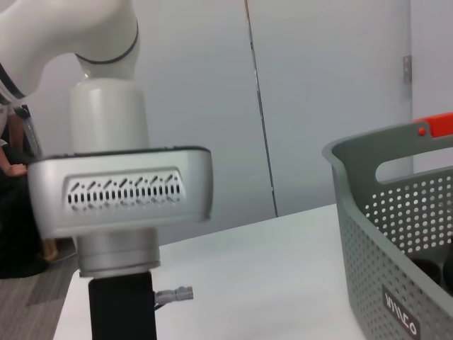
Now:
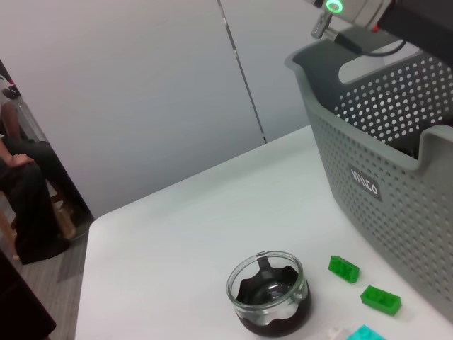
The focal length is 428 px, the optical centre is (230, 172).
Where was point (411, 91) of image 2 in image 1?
[448, 202]
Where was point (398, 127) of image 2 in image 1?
[428, 237]
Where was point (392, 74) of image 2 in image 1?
[432, 182]
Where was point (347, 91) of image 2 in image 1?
[381, 190]
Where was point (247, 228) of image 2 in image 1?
[247, 319]
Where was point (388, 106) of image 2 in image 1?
[421, 214]
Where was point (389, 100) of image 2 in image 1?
[424, 208]
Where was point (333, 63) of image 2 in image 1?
[373, 160]
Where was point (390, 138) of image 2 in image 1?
[418, 248]
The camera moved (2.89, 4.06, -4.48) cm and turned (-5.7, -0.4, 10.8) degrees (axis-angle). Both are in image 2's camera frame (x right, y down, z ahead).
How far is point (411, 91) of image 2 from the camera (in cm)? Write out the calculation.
Match in image 1: (448, 202)
Lens distortion: small
With the camera's turn undone = (448, 202) rotated by (5.7, 0.4, -10.8) degrees = (450, 118)
Shift in x = 450 − 411 = 39 px
Pixels from centre = 450 − 230 = 220 px
Depth = (focal length × move right − pixels from centre × move ahead) / shift = (428 × 2.89 − 220 × (-4.48)) / 39 = (1236.92 − (-985.6)) / 39 = 2222.52 / 39 = 57.0 cm
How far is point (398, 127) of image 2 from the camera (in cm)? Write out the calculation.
Match in image 1: (428, 237)
Lens distortion: small
With the camera's turn undone = (428, 237) rotated by (5.7, 0.4, -10.8) degrees = (435, 156)
Shift in x = 435 − 398 = 37 px
Pixels from centre = 435 − 230 = 205 px
Depth = (focal length × move right − pixels from centre × move ahead) / shift = (428 × 2.89 − 205 × (-4.48)) / 37 = (1236.92 − (-918.4)) / 37 = 2155.32 / 37 = 58.3 cm
